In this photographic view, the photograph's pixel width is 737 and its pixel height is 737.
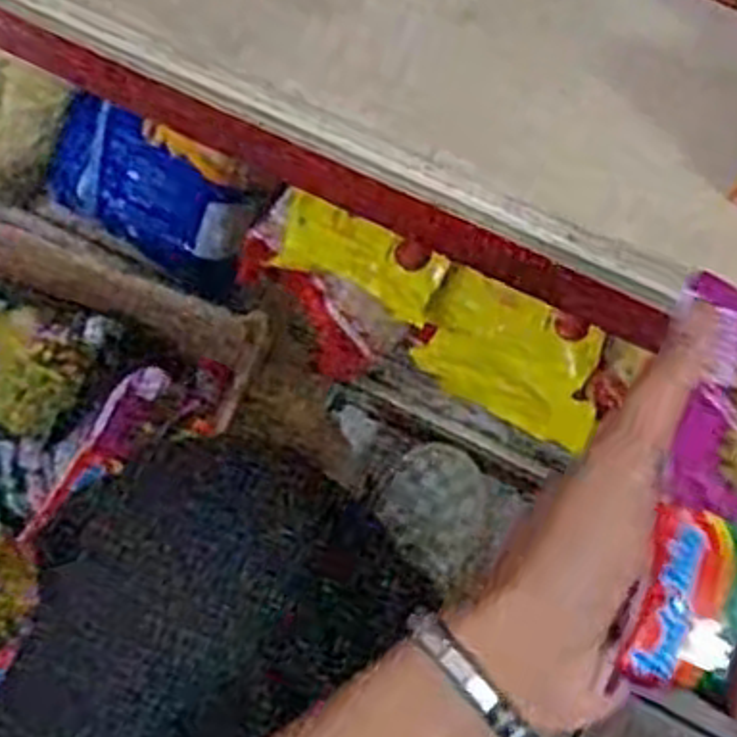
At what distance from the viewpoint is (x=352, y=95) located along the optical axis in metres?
0.541

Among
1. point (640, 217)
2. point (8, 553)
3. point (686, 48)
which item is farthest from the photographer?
point (8, 553)

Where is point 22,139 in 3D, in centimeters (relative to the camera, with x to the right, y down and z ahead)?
(-27.4, -18.6, 98.8)

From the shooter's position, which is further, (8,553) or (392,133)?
(8,553)

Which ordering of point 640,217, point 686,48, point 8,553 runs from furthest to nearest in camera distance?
point 8,553
point 686,48
point 640,217

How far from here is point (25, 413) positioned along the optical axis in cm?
73.3

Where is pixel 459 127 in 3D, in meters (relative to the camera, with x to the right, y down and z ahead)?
(0.041, -0.109, 0.526)

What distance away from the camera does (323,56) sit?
54.8 cm

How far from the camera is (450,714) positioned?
0.369m

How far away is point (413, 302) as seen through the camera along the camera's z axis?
0.651 meters

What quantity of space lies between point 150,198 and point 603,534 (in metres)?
0.664

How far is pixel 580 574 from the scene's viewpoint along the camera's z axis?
36.7cm

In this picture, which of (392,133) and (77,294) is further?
(77,294)

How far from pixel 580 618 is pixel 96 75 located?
0.648 meters

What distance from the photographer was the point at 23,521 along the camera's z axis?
72.7cm

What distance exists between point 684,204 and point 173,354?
0.377 meters

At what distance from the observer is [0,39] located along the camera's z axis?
34.49 inches

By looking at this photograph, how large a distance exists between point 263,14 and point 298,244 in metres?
0.175

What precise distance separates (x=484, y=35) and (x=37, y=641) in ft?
1.401

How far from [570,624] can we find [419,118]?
0.259m

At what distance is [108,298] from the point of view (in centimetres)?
73.8

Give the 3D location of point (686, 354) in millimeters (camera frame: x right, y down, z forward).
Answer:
(106, -5, 382)

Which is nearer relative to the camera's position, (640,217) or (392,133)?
(640,217)
